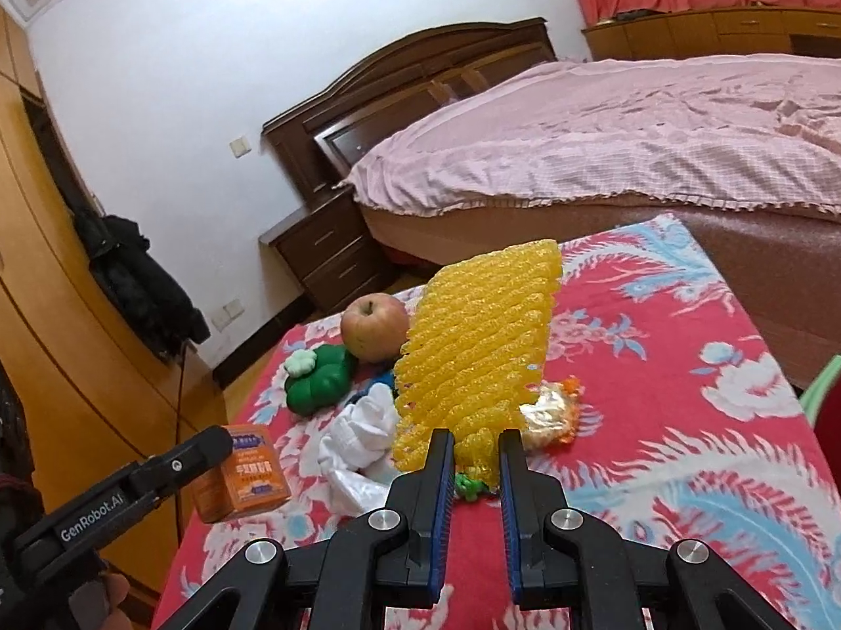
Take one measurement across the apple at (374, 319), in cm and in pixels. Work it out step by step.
Physical size ≈ 6.7 cm
Edge pixels: (374, 293), (374, 361)
Size in pixels = 361 − 293 = 68 px
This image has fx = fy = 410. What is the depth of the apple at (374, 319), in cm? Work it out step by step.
Distance = focal length × physical size ÷ size in pixels = 410 × 6.7 ÷ 68 = 40.4 cm
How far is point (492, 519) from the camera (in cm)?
23.5
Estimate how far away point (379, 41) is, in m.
1.765
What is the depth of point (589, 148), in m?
0.824
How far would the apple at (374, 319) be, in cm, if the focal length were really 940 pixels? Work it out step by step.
Distance = focal length × physical size ÷ size in pixels = 940 × 6.7 ÷ 68 = 92.6 cm
